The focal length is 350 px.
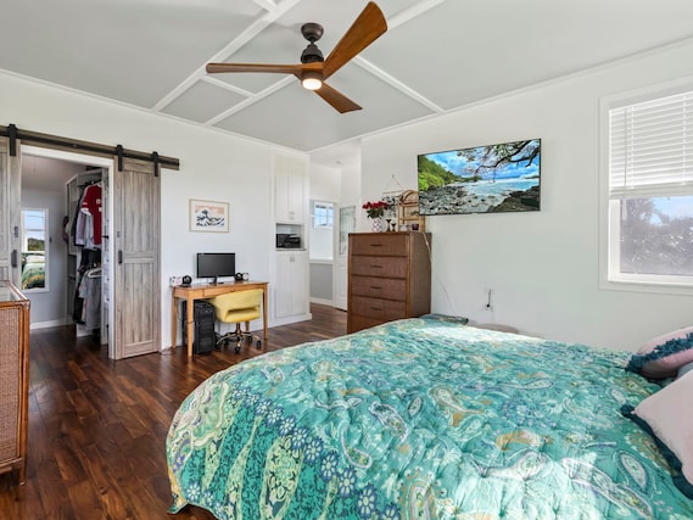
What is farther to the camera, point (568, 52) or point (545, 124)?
point (545, 124)

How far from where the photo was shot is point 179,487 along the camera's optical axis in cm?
145

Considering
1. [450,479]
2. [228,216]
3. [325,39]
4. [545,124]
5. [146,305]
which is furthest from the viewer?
[228,216]

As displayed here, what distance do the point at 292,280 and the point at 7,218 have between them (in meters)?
3.41

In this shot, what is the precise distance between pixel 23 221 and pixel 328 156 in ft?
14.8

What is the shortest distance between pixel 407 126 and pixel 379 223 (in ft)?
3.94

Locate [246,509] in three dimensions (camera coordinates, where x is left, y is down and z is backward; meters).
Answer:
(0.34, 0.84, -1.16)

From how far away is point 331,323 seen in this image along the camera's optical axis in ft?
18.1

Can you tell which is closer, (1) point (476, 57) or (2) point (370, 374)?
(2) point (370, 374)

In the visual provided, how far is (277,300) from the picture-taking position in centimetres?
528

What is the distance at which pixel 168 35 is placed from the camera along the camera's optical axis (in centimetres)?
242

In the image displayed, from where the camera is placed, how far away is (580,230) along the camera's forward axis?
3061mm

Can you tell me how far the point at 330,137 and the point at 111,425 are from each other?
3.96 meters

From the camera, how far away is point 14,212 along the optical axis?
2956mm

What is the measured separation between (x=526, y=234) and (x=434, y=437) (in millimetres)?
2857

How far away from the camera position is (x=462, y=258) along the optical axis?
149 inches

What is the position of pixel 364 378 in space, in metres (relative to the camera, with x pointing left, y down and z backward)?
(-0.07, 0.47, -1.40)

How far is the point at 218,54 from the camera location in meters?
2.65

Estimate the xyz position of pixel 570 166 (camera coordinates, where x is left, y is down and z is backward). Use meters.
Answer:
(-1.93, -0.81, -3.11)

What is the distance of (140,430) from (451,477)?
2.21 meters

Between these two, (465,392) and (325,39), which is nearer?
(465,392)

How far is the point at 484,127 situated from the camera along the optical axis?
361 centimetres

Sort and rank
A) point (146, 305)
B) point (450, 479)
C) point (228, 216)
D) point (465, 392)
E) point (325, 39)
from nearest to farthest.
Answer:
point (450, 479) → point (465, 392) → point (325, 39) → point (146, 305) → point (228, 216)
